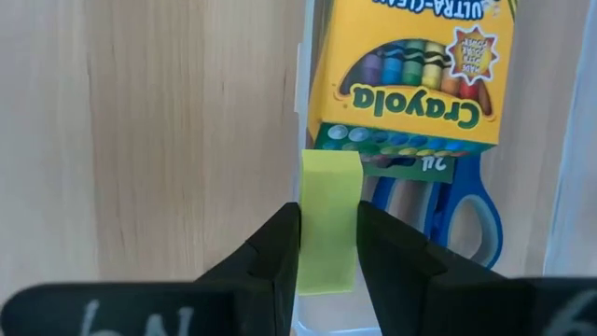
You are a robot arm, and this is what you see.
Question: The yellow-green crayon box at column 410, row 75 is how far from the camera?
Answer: It's about 4.7 inches away.

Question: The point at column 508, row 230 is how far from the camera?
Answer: It's about 7.0 inches away.

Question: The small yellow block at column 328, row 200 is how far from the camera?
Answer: It's about 4.1 inches away.

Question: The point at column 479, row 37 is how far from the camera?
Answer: It's about 4.8 inches away.

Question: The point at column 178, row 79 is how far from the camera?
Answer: It's about 5.3 inches away.

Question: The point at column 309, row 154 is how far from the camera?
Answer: It's about 4.1 inches away.

